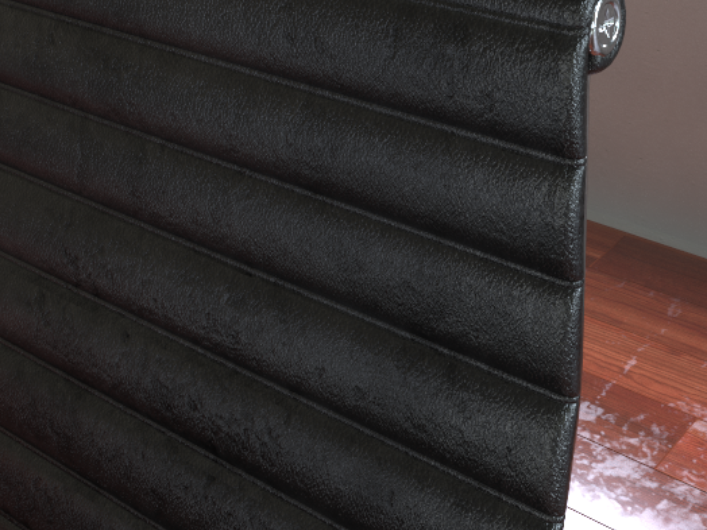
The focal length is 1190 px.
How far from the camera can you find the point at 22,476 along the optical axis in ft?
2.33

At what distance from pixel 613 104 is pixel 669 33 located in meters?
0.19

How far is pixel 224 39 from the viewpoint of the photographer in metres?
0.56

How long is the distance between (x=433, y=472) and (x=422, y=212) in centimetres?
12

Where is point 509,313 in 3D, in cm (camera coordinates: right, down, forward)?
(6, 2, 51)

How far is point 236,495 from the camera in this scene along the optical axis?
2.03 feet

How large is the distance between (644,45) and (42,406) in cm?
174

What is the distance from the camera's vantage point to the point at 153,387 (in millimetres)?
643

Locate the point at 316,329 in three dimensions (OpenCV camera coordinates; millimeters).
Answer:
(-18, 31, 578)

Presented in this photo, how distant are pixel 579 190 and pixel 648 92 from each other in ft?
6.06

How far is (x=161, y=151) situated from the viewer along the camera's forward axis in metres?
0.61

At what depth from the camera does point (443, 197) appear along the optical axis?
0.51 metres

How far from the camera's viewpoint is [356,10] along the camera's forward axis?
51cm

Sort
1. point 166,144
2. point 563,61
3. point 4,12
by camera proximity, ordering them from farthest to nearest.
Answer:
point 4,12 → point 166,144 → point 563,61

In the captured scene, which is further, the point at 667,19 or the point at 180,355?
the point at 667,19

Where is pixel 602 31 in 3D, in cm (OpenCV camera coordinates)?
(10, -9, 47)

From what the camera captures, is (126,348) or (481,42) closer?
(481,42)

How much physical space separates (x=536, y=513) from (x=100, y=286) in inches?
10.6

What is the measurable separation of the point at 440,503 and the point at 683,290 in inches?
66.8

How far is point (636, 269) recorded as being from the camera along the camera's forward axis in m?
2.22

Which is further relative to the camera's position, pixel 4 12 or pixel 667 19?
pixel 667 19

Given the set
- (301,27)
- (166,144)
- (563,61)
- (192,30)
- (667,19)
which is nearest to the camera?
(563,61)

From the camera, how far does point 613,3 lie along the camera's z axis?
0.47 m
